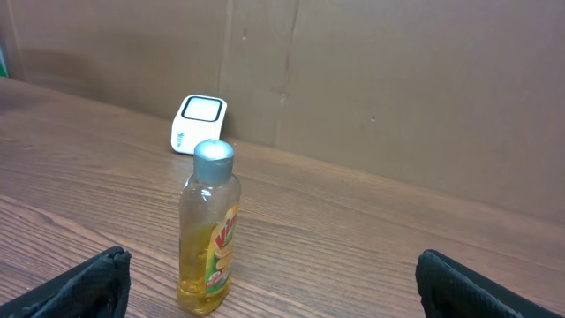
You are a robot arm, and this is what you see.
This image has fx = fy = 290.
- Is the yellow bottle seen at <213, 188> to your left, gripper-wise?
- yep
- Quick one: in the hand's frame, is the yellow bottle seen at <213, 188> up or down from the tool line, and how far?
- down 43 mm
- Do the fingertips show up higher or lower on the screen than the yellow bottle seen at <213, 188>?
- lower
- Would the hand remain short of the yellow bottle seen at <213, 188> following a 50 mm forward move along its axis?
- yep
